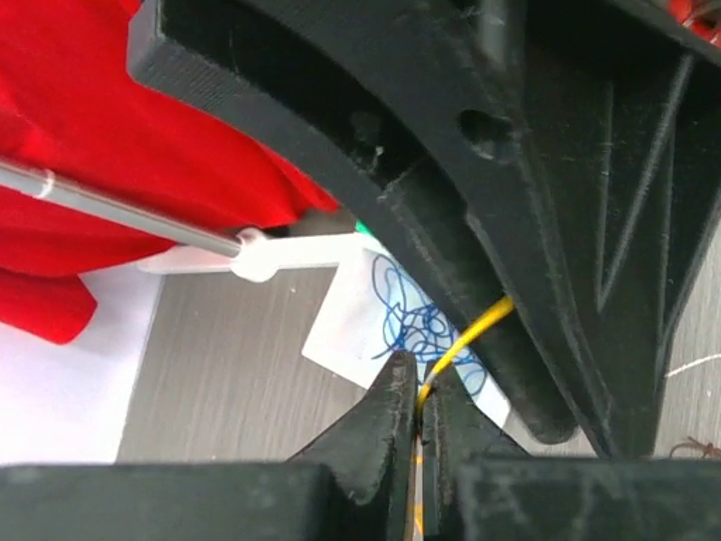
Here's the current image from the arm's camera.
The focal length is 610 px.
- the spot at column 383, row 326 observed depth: 594 mm.
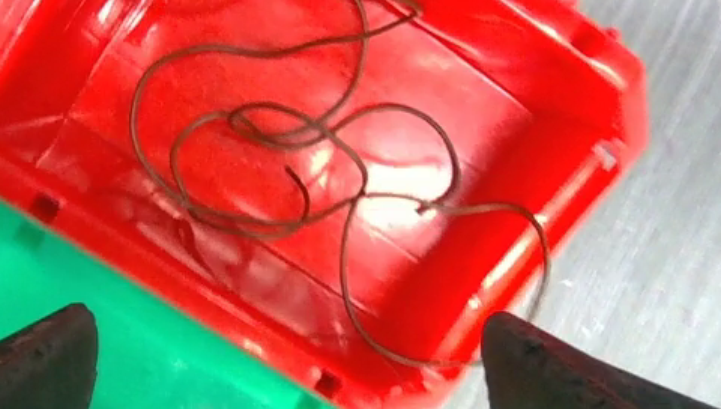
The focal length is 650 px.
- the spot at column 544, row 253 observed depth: 218 mm.
